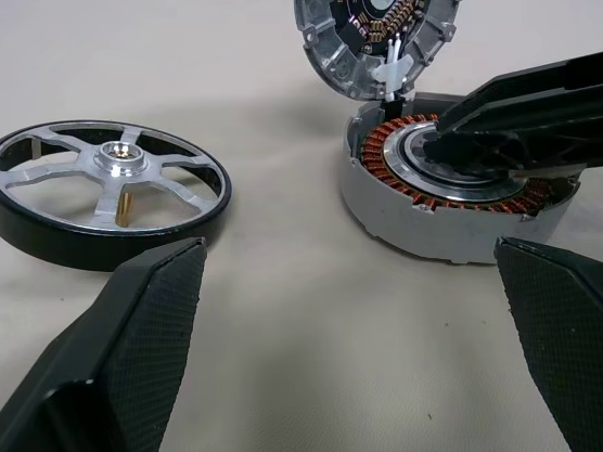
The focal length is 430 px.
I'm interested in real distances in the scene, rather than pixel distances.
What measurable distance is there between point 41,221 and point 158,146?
7.4 centimetres

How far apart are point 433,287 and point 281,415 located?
0.236 feet

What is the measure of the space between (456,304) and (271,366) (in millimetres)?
69

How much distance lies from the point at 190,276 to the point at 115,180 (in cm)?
7.8

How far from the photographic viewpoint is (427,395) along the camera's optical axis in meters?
0.12

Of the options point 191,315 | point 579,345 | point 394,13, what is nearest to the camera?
point 579,345

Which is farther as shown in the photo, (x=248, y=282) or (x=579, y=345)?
(x=248, y=282)

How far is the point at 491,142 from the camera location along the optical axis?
0.495 feet

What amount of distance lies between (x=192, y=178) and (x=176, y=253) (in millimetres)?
109

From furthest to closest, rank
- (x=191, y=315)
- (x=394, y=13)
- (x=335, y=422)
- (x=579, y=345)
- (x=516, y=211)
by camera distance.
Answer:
(x=394, y=13) > (x=516, y=211) > (x=335, y=422) > (x=191, y=315) > (x=579, y=345)

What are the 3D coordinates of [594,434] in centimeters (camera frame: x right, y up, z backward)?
(4.7, -3.4, -6.7)

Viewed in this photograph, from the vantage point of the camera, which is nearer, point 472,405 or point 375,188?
point 472,405

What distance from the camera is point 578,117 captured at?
0.13 meters

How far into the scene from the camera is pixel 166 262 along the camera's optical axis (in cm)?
8.1

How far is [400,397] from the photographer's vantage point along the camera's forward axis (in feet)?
0.40

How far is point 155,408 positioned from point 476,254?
0.12m

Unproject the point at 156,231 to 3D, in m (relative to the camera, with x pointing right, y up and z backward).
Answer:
(-0.047, -0.002, -0.142)

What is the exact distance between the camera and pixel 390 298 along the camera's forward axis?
15.1 centimetres

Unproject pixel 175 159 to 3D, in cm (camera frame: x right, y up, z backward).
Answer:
(-5.2, 2.7, -17.7)

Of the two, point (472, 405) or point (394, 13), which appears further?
point (394, 13)

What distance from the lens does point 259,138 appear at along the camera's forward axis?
8.91 inches

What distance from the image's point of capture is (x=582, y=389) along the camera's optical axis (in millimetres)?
69

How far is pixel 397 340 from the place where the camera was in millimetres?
137
